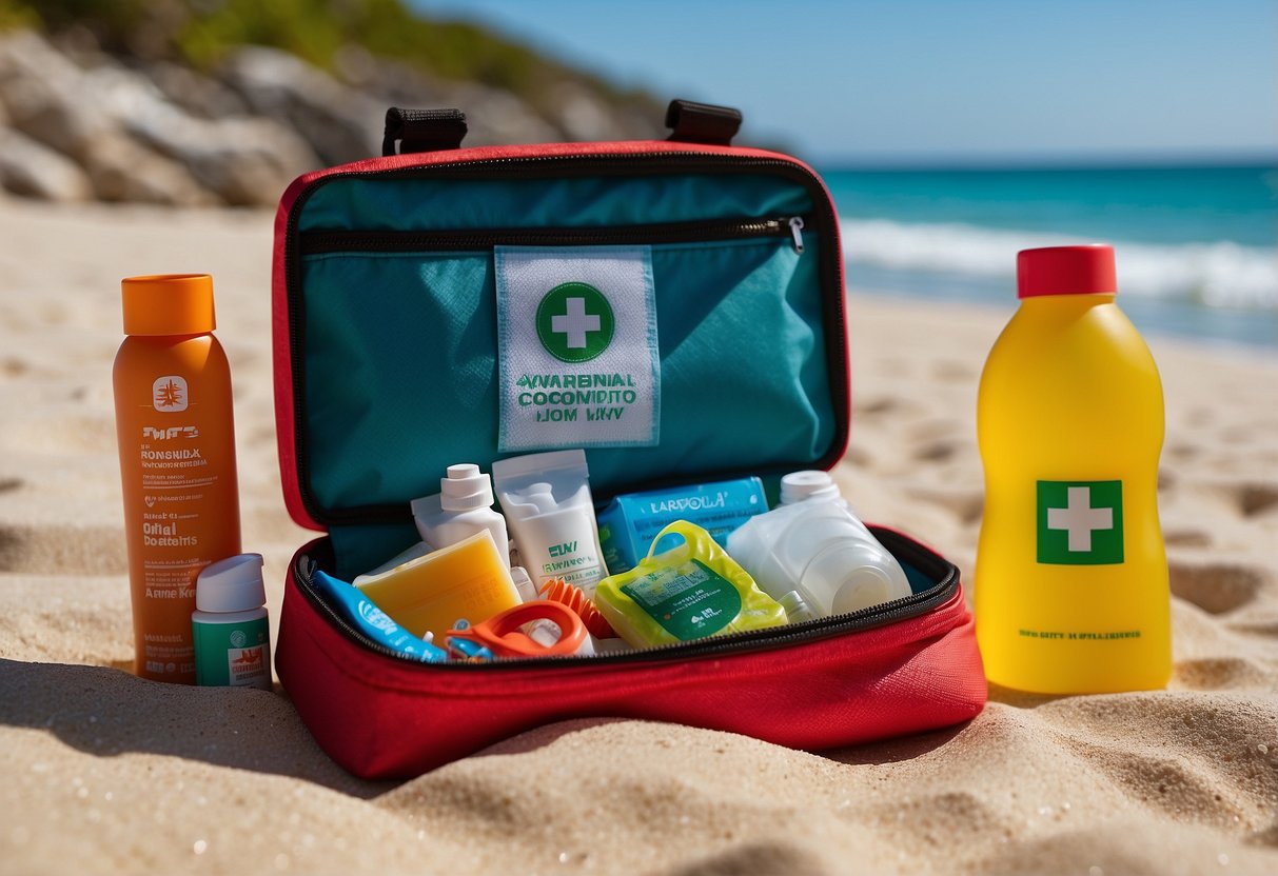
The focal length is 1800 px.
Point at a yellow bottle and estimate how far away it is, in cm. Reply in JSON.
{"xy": [1069, 491], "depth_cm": 76.7}
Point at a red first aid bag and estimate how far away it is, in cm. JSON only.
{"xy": [477, 399], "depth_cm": 79.1}
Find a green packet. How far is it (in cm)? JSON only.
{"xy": [684, 594], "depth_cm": 72.8}
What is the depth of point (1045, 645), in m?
0.783
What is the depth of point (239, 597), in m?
0.736
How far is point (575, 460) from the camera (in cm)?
80.6
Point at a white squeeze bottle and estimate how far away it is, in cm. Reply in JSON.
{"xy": [817, 552], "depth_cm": 75.7}
